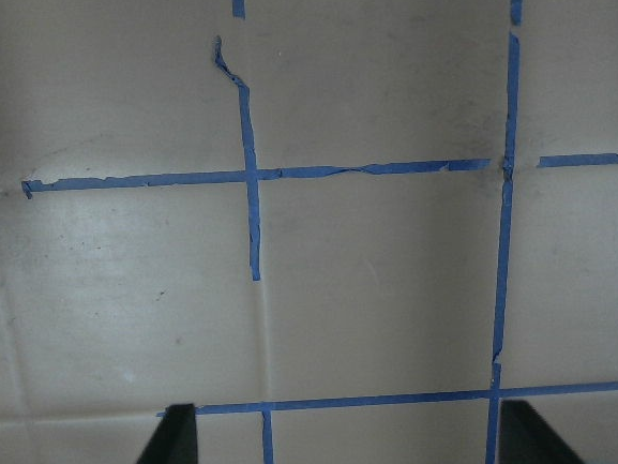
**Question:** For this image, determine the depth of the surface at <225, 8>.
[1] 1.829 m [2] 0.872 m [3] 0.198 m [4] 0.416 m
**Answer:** [4] 0.416 m

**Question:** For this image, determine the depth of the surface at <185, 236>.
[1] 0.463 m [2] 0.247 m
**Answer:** [1] 0.463 m

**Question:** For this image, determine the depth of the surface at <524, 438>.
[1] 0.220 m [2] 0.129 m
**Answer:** [2] 0.129 m

